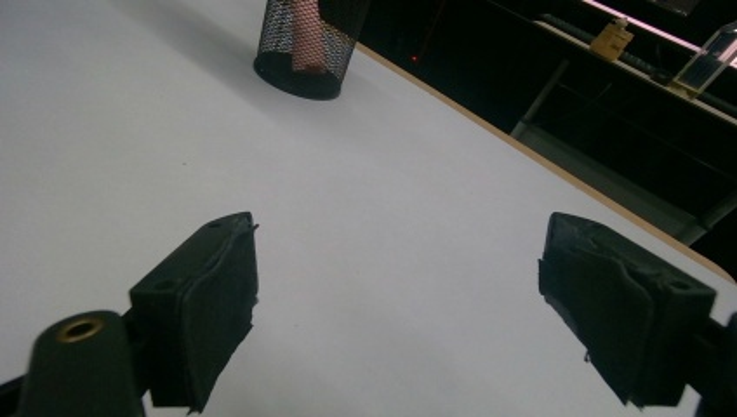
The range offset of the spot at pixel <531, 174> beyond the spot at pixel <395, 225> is 149 millimeters.
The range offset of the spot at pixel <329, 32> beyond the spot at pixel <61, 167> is 127 millimeters.
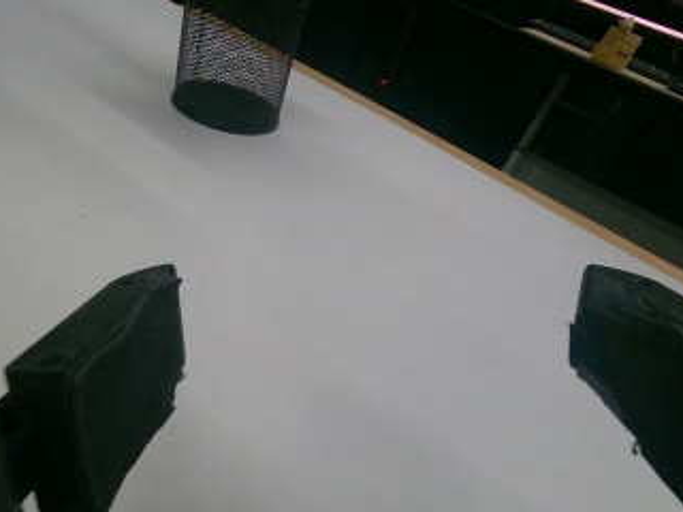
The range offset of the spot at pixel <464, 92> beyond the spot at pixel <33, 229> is 1489 millimeters.
